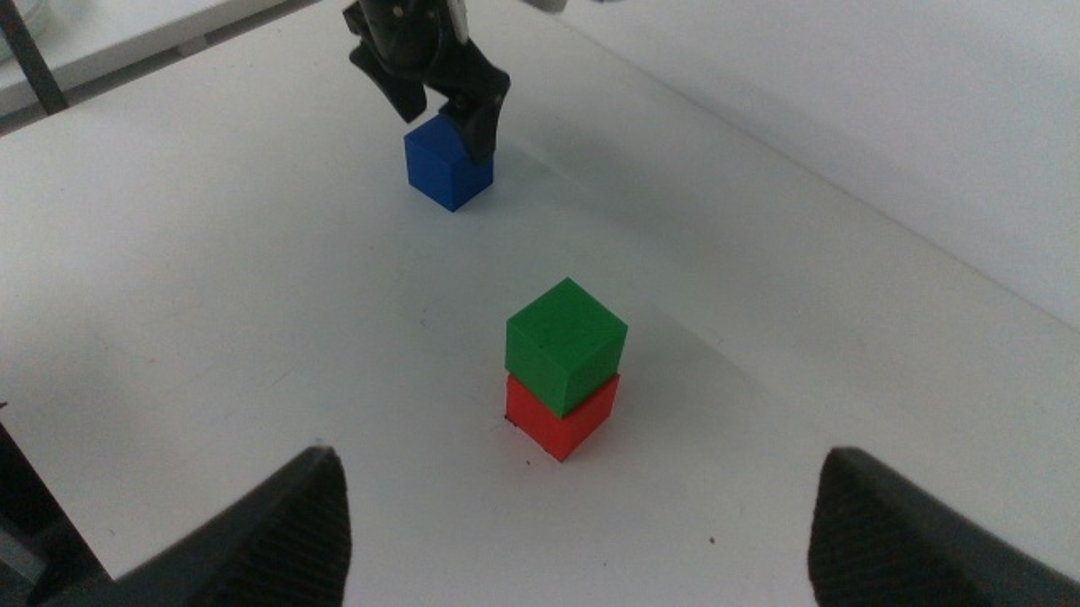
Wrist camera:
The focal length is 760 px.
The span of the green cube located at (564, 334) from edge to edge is 0.07 metres.
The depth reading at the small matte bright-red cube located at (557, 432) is 0.47 metres.
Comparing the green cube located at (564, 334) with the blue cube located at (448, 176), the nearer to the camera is the green cube.
